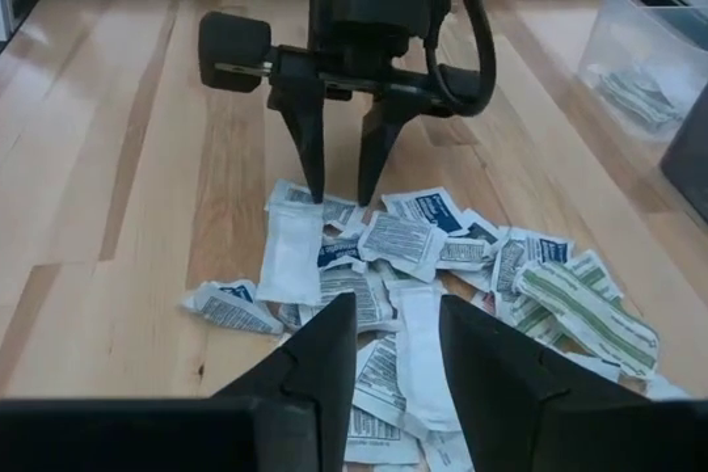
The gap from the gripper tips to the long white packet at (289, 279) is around 14.0 cm.
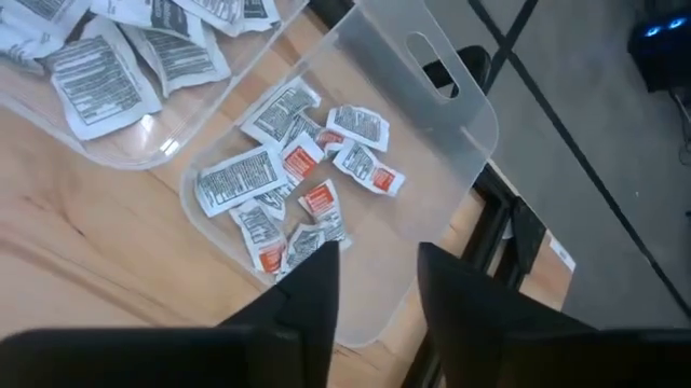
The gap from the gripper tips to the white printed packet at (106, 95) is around 18.5 cm.
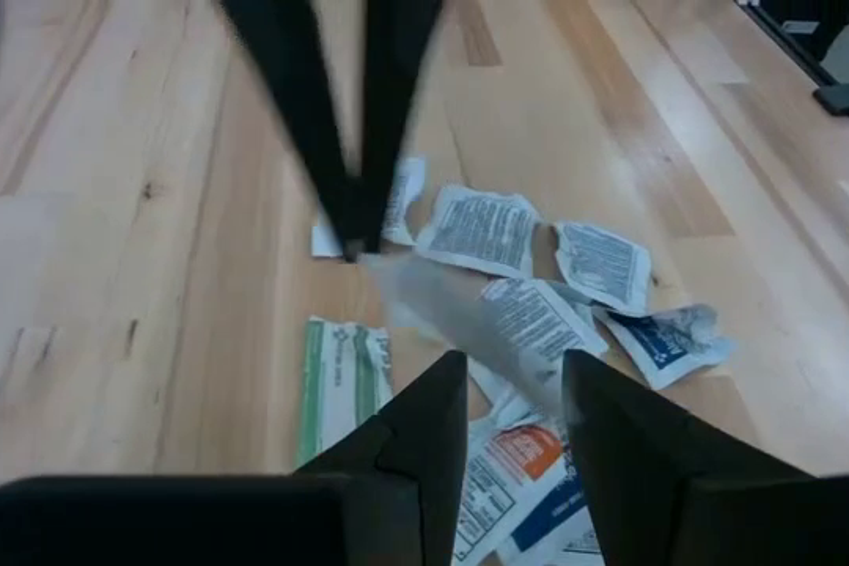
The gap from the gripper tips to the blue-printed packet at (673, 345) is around 11.7 cm.
